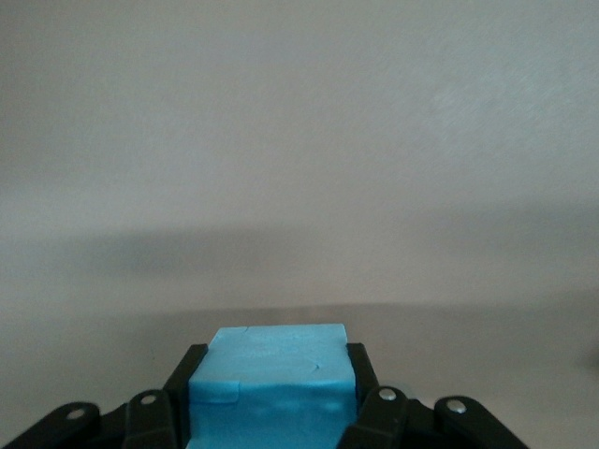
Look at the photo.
Distance between the light blue block located at column 271, row 378 and point column 261, row 327 please
(in meters) Number only.
=> 0.049
quick q: the light blue block located at column 271, row 378 under 0.25 metres from the cam? (Y/N)
=> Y
Looking at this photo, what's the depth of point column 217, row 256? (in meters) Number only.
=> 0.229
Can you estimate how far point column 143, row 270 is from point column 328, row 273? (in meters) Number only.
=> 0.120
Distance of point column 128, row 236 from the lens? (in meters) Number only.
=> 0.233
